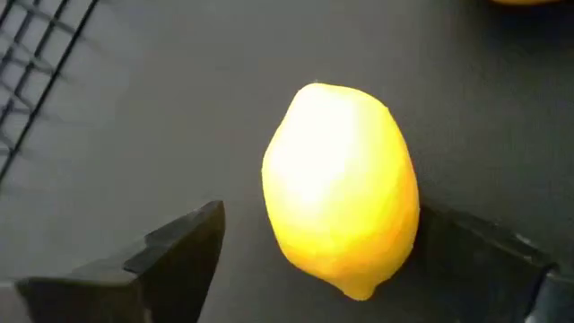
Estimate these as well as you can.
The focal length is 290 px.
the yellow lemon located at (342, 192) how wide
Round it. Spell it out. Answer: Five centimetres
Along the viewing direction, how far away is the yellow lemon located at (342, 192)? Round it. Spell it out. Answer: Eight centimetres
